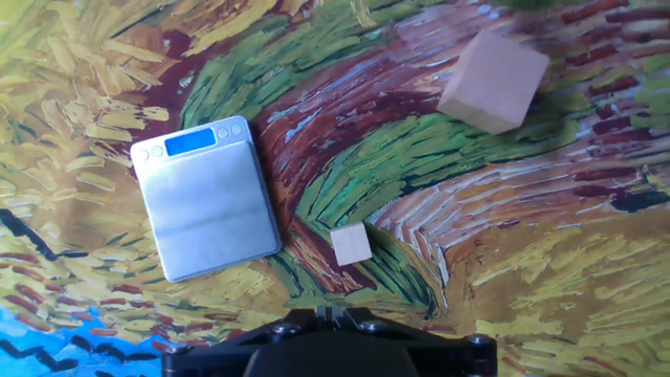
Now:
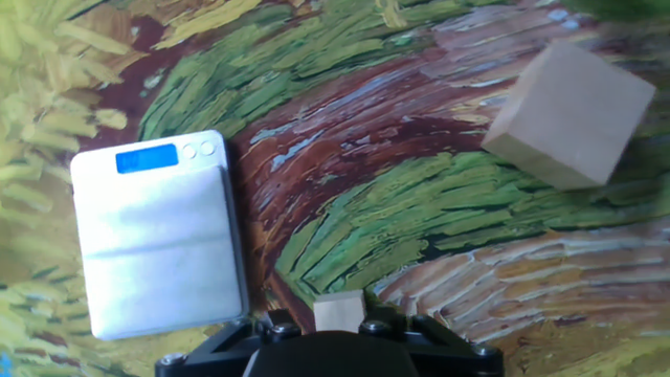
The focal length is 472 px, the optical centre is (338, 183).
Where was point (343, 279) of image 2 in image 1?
[347, 215]
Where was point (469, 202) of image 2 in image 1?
[432, 150]
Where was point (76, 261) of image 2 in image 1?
[142, 226]
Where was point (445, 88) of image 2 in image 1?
[408, 69]
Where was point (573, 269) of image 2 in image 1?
[507, 189]
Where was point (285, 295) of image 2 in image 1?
[305, 233]
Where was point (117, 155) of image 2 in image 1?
[166, 141]
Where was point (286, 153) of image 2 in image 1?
[295, 127]
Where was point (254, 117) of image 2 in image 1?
[268, 103]
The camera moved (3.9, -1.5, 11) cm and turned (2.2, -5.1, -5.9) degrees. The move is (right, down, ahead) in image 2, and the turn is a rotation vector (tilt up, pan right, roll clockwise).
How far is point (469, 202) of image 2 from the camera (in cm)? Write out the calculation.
In image 1: (432, 150)
Lens distortion: small
Corrected for the turn = (432, 150) rotated by (-2.2, 5.1, 5.9) degrees = (478, 180)
Shift in y = 180 - 202 = -22 px
Pixels from centre = 180 - 183 = -3 px
Depth = (focal length × move down - pixels from centre × move ahead) / shift = (472 × (-1.5) - (-3) × 11) / (-22) = (-708 - (-33)) / (-22) = -675 / (-22) = 30.7 cm
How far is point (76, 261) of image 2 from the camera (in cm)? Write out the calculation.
In image 1: (142, 226)
Lens distortion: small
Corrected for the turn = (142, 226) rotated by (-2.2, 5.1, 5.9) degrees = (185, 225)
Shift in x = 185 - 76 = 109 px
Pixels from centre = 185 - 338 = -153 px
Depth = (focal length × move right - pixels from centre × move ahead) / shift = (472 × 3.9 - (-153) × 11) / 109 = (1840.8 - (-1683)) / 109 = 3523.8 / 109 = 32.3 cm
